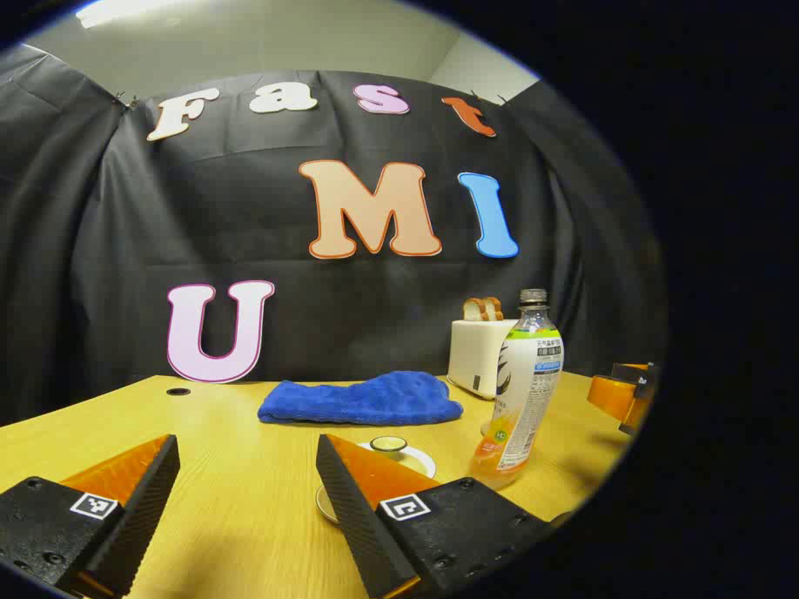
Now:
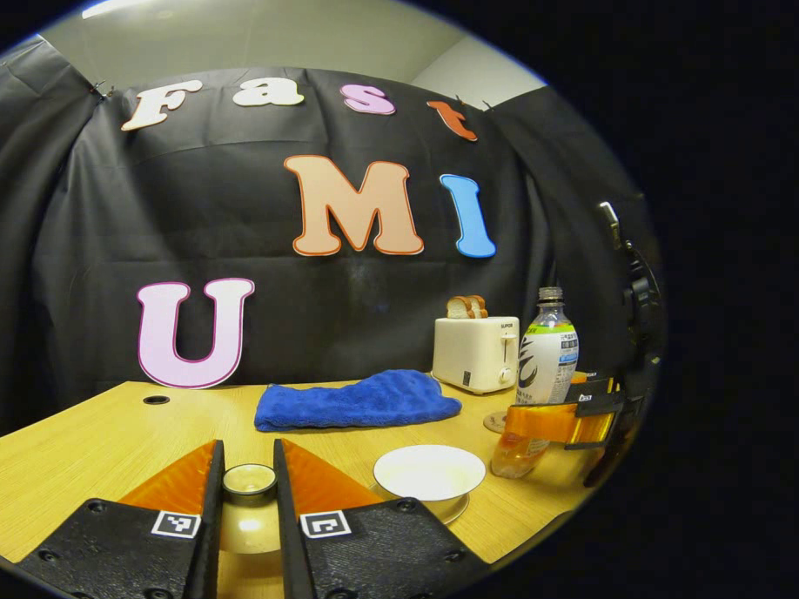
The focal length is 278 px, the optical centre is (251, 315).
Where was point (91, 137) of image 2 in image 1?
[119, 147]
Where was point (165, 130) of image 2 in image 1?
[188, 139]
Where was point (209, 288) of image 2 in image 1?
[232, 290]
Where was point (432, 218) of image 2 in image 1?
[450, 219]
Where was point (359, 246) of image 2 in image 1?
[374, 249]
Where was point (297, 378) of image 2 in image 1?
[314, 376]
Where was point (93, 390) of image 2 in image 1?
[123, 382]
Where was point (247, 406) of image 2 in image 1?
[258, 399]
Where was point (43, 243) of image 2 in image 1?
[79, 248]
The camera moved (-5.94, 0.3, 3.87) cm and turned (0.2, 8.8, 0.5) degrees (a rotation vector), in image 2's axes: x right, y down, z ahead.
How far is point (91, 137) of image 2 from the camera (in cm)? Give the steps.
In image 1: (119, 147)
Lens distortion: too large to triangulate
Depth by eye ≈ 70.6 cm
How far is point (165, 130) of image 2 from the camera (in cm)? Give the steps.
In image 1: (188, 139)
Lens distortion: too large to triangulate
Depth by eye ≈ 70.7 cm
